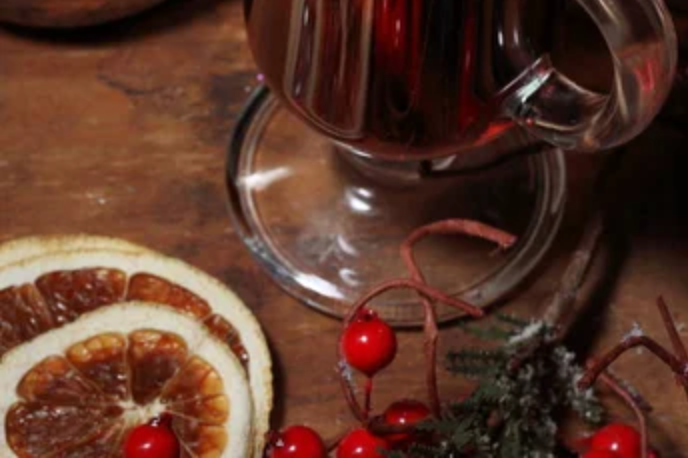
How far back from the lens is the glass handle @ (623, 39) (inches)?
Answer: The depth is 20.6 inches.
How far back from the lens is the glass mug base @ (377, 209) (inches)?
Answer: The depth is 25.4 inches.
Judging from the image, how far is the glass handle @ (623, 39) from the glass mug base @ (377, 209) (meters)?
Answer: Around 0.140 meters.
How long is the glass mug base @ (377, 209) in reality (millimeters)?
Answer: Estimated 77 millimeters.
